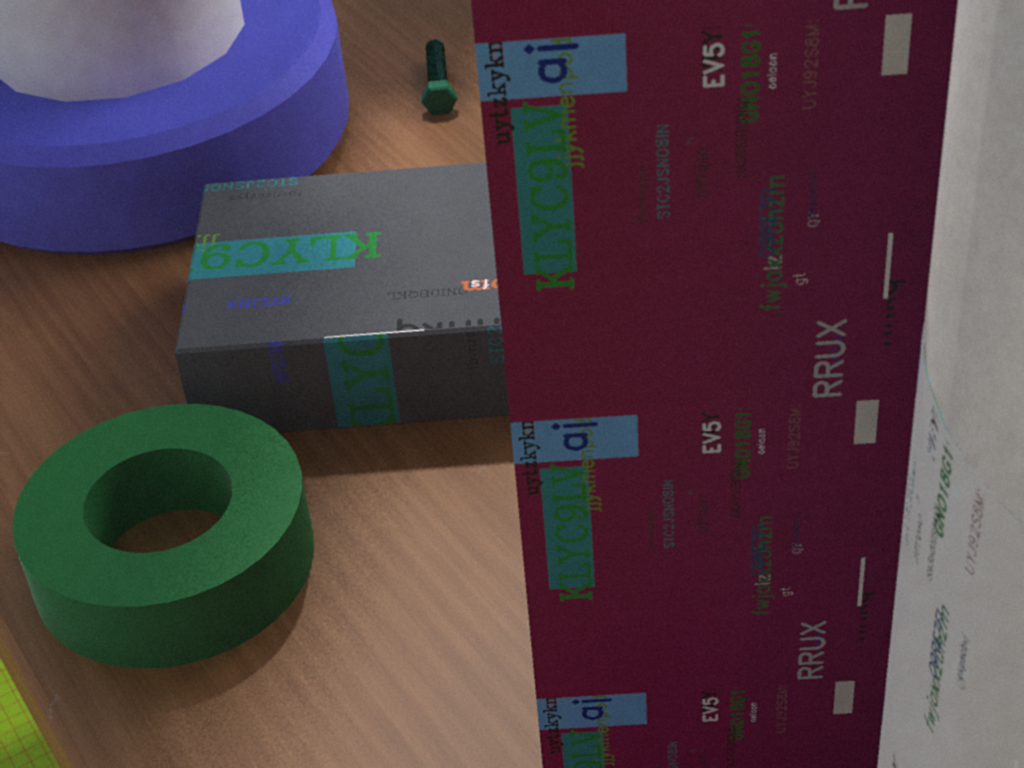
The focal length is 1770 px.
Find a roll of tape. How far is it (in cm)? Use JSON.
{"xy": [183, 582], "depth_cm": 35.8}
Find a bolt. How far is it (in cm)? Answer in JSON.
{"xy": [437, 83], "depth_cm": 51.9}
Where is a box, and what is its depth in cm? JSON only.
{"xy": [346, 300], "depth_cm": 41.2}
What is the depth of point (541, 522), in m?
0.26
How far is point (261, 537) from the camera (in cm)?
36.6
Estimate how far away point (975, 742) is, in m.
0.19
